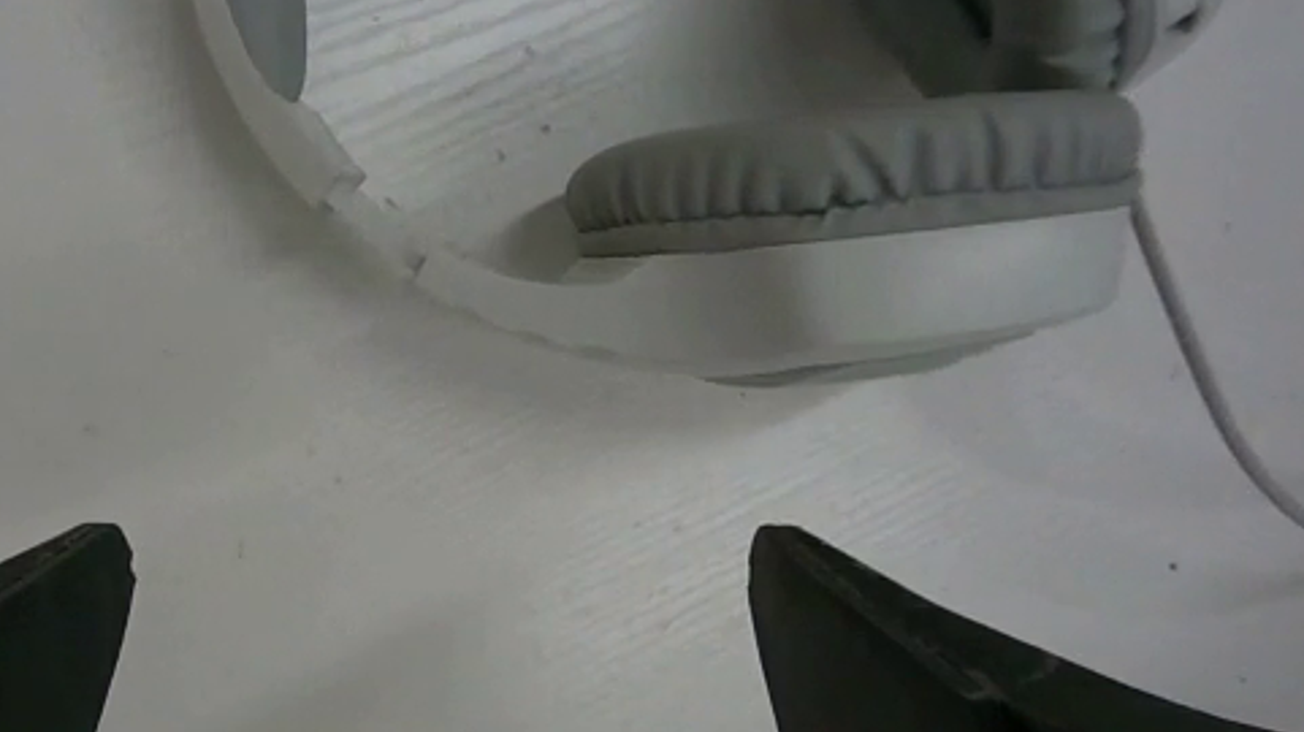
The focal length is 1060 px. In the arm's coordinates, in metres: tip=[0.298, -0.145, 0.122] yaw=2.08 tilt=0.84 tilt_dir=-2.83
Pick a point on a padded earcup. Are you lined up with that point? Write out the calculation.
Padded earcup: at (955, 161)
Spot straight below the gripper: (373, 466)
Offset right in the picture ~ 0.093 m
Offset up in the picture ~ 0.060 m
Picture right, in the arm's axes = (cos(yaw), sin(yaw)) = (cos(2.08), sin(2.08)) = (-0.487, 0.873)
Picture up, in the arm's axes = (-sin(yaw), cos(yaw)) = (-0.873, -0.487)
Move = offset right * picture right + offset up * picture up = 0.093 * (-0.487, 0.873) + 0.060 * (-0.873, -0.487) = (-0.098, 0.052) m
New position = tip + move = (0.298, -0.145) + (-0.098, 0.052) = (0.200, -0.093) m
Length of the move = sqrt((-0.098)**2 + 0.052**2) = 0.111 m
Lined up (within 0.02 m)? 0.111 >= 0.02, so no
